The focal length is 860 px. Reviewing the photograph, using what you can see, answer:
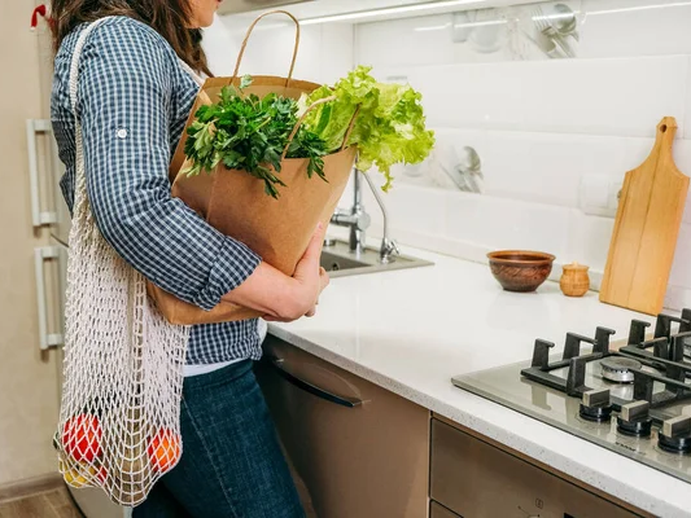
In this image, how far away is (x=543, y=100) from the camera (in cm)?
199

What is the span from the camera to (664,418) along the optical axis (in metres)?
1.11

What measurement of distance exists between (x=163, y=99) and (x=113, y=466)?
538mm

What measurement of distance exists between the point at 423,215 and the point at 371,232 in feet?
0.74

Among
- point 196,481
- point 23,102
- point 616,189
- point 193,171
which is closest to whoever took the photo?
point 193,171

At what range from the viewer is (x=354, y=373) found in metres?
1.43

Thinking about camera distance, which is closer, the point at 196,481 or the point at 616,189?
the point at 196,481

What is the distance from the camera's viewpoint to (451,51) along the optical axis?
7.32 ft

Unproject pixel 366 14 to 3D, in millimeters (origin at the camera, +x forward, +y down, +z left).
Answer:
(2250, -637, -54)

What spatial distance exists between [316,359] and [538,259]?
2.11ft

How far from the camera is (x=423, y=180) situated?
237 cm

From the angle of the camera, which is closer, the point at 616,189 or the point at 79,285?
the point at 79,285

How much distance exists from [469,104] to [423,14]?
293 millimetres

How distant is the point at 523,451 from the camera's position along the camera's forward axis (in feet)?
3.60

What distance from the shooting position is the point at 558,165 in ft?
6.49

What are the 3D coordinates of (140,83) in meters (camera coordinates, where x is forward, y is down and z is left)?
(1.09, -0.22, 0.26)

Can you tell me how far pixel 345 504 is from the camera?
1.55 metres

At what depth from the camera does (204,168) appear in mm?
1090

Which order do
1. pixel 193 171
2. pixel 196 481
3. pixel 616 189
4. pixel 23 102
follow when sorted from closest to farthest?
pixel 193 171 → pixel 196 481 → pixel 616 189 → pixel 23 102

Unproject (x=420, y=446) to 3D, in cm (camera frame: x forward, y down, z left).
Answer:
(133, 29, -12)

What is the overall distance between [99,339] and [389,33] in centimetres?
150

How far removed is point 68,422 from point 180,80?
1.73 ft

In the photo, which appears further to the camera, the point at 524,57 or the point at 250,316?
the point at 524,57
